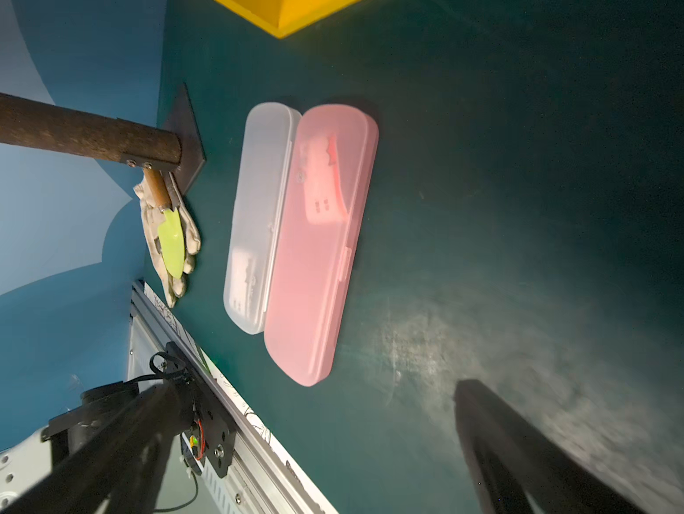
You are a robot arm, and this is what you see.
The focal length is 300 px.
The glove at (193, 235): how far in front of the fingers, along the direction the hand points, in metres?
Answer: around 0.313 m
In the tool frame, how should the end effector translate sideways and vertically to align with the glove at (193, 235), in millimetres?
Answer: left by 167 mm and down by 102 mm
